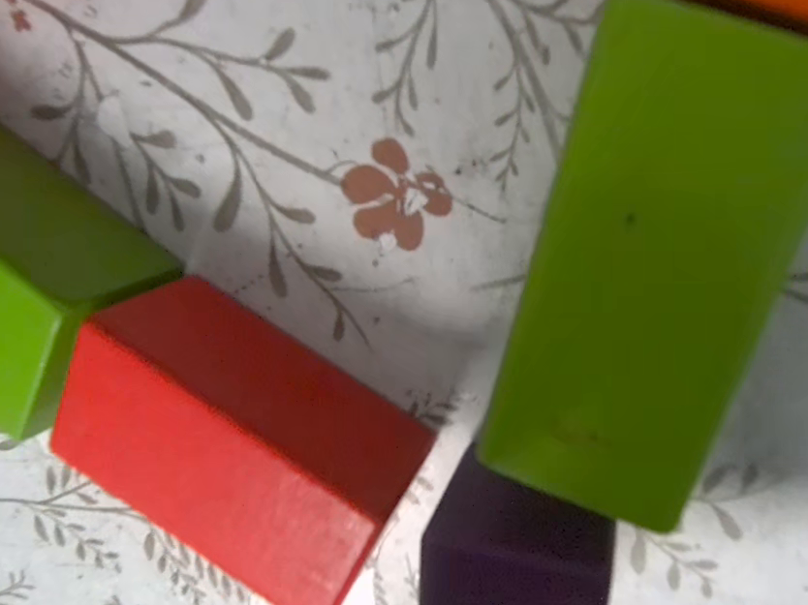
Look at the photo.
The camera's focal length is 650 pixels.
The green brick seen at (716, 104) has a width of 1.1 inches.
